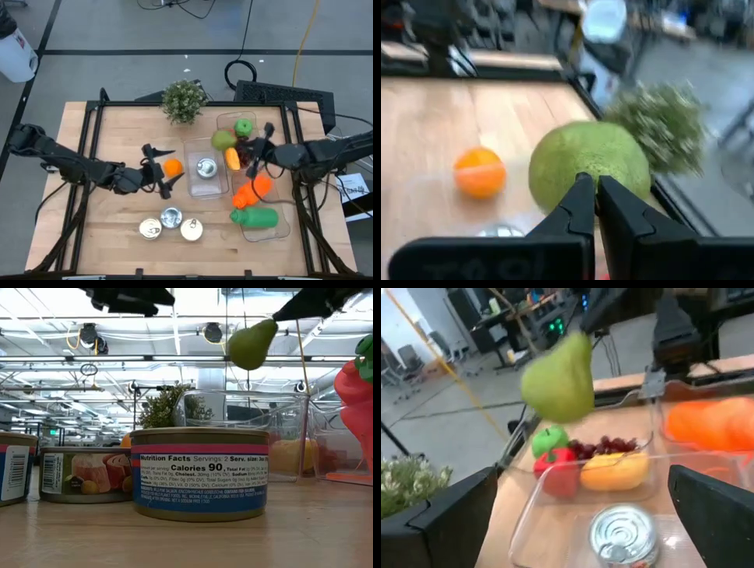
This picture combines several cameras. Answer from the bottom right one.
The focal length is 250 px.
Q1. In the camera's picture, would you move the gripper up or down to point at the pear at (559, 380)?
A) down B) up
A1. B)

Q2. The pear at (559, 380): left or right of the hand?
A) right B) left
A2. B)

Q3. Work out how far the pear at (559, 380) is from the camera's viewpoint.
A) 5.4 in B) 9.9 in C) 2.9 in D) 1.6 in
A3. B)

